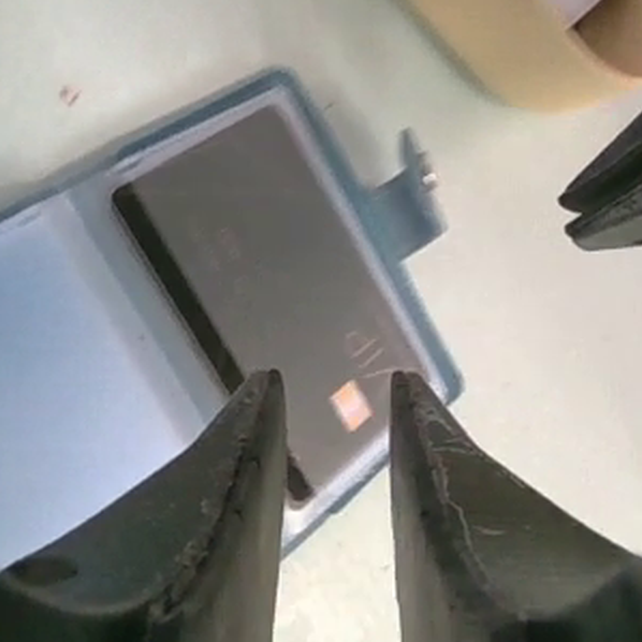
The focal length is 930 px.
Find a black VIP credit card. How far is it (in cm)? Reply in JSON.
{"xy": [230, 215], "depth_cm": 22.2}
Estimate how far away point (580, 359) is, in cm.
30.3
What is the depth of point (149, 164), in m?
0.214
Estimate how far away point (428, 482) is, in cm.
9.7
